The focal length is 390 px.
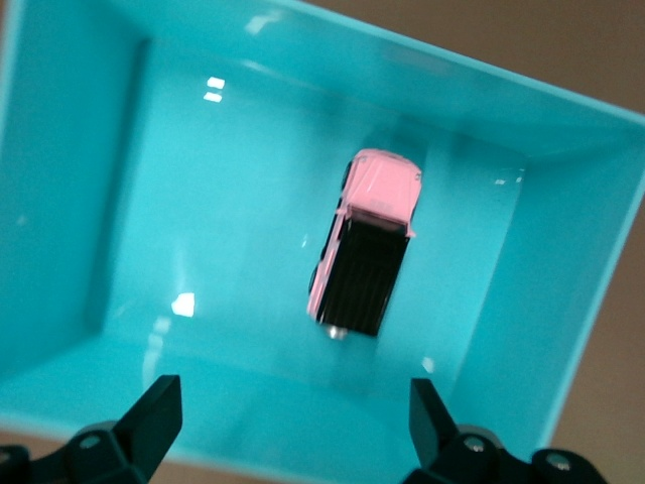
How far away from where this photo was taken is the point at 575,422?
1.042 ft

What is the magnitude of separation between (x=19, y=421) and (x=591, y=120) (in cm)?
34.0

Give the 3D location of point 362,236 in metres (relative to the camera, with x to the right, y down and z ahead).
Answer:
(0.023, -0.004, 0.244)

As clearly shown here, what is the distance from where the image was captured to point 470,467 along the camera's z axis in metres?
0.095

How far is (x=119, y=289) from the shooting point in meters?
0.275

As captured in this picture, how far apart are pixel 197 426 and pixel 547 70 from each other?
1.107 ft

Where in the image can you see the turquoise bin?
[544,283]

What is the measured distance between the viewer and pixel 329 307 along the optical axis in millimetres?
251

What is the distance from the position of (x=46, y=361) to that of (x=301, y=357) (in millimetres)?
166

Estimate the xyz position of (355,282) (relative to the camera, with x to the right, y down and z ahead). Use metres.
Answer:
(0.019, 0.025, 0.249)

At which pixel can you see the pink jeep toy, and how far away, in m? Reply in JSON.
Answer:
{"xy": [365, 247], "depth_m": 0.245}

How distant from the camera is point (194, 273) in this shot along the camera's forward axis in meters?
0.278

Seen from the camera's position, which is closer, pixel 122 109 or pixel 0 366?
pixel 0 366

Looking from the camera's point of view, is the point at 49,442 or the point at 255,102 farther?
the point at 49,442

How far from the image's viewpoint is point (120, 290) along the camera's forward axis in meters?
0.275

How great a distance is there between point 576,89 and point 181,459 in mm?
357

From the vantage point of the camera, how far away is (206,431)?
0.232 m

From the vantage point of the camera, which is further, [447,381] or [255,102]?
[447,381]

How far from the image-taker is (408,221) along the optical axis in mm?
249
